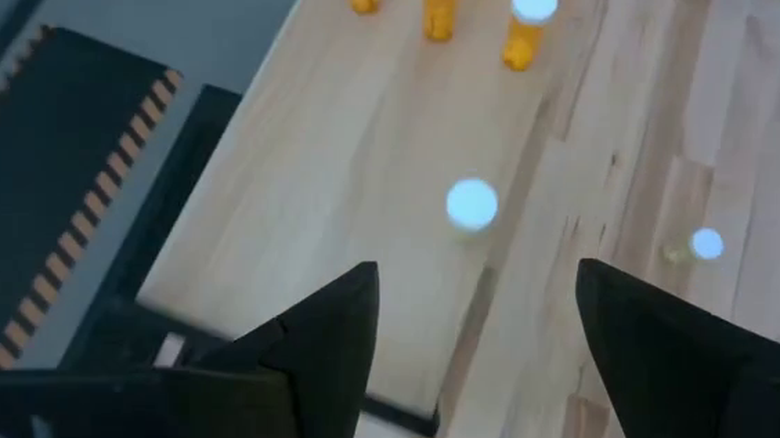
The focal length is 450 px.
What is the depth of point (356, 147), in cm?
30.4
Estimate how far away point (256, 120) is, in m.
0.308
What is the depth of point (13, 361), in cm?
118.3
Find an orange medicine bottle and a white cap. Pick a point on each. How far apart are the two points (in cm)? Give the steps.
Orange medicine bottle: at (360, 4), depth: about 32.4 cm
White cap: at (535, 0), depth: about 26.5 cm
Offset across the image: about 11.7 cm
Depth offset = 32.4 - 26.5 = 5.9 cm
Distance = sqrt(offset across the image^2 + depth offset^2) = sqrt(11.7^2 + 5.9^2) = 13.1 cm
